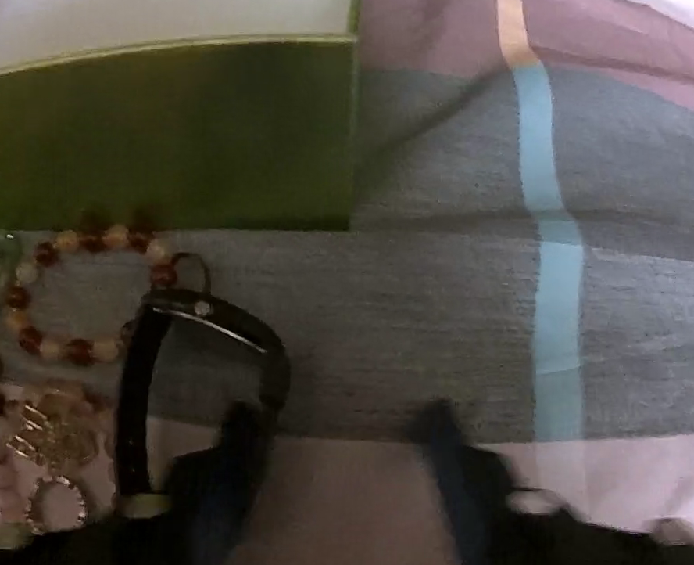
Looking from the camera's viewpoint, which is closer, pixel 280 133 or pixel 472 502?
pixel 472 502

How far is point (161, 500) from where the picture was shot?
78 millimetres

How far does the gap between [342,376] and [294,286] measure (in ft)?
0.099

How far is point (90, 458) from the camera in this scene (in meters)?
0.115

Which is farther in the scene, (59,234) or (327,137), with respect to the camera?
(59,234)

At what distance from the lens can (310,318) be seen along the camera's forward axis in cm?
13.6

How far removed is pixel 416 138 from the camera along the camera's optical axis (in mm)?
166

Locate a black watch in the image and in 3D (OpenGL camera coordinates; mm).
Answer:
(191, 376), at (-43, -26, -128)

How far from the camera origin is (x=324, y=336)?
0.439ft

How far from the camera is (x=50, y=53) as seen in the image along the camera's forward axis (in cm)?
20.1

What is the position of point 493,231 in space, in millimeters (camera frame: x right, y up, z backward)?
(47, 16, -148)

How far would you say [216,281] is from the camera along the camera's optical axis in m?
0.141

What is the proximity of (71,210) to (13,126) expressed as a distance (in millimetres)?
41

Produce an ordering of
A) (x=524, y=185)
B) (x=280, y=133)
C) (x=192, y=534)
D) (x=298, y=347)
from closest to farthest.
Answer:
(x=192, y=534)
(x=280, y=133)
(x=298, y=347)
(x=524, y=185)

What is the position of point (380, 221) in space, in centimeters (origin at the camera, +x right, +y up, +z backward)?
(1.1, 1.9, -15.0)

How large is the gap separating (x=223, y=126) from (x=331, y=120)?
2.6cm

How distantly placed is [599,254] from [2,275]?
207 mm

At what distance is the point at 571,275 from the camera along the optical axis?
0.142 metres
